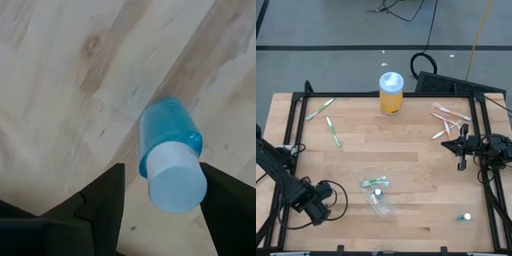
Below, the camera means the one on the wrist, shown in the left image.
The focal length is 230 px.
> Sideways adjustment for the blue bottle near (170, 156)? Measure in mm.
Right by 4mm
> In the eye-in-hand camera, how far vertically is the blue bottle near (170, 156) from the gripper's approach line? Measure in mm.
Up by 13mm
